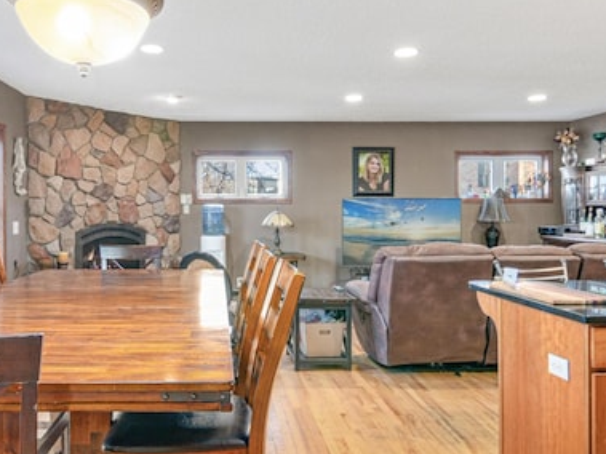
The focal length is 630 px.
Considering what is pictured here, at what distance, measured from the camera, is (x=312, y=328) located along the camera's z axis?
4870 mm

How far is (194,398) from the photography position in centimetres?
122

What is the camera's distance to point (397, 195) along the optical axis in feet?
27.4

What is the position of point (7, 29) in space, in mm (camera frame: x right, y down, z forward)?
(-1892, -1269, 3868)

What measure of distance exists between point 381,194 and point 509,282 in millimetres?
5637

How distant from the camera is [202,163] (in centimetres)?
796

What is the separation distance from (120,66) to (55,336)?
373cm

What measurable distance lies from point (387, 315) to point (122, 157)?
12.9 ft

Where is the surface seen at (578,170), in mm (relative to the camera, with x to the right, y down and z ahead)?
(3220, -658, 7963)

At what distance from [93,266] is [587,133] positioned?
6.15 metres

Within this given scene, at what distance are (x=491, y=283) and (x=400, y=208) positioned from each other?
5386 mm

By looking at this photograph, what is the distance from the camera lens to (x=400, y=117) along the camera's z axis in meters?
7.94

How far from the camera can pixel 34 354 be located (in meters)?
0.96

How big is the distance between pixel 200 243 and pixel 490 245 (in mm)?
3662

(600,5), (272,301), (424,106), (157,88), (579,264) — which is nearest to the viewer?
(272,301)

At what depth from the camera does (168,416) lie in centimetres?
173

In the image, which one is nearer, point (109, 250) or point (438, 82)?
point (109, 250)

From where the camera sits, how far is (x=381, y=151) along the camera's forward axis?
27.2ft

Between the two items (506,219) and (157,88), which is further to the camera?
(506,219)

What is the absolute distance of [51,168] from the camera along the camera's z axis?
21.1 ft

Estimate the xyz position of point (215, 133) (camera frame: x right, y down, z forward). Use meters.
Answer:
(-1.12, -1.19, 7.94)

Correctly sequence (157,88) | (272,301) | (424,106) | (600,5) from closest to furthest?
1. (272,301)
2. (600,5)
3. (157,88)
4. (424,106)

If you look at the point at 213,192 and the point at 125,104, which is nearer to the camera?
the point at 125,104
